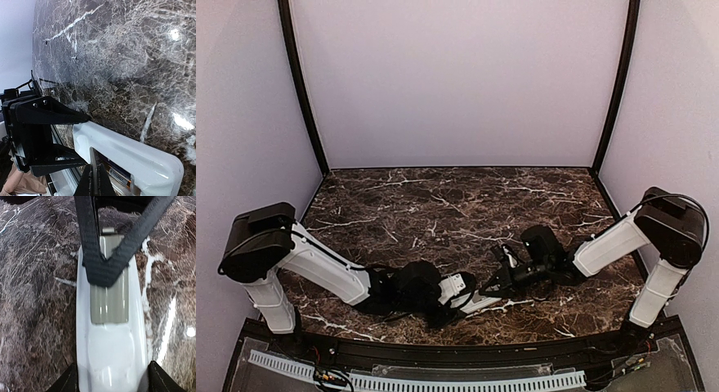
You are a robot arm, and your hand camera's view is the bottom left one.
> Which vertical adjustment, up or down in the camera picture, aims the jaws straight at the white handset at (x=108, y=359)?
Up
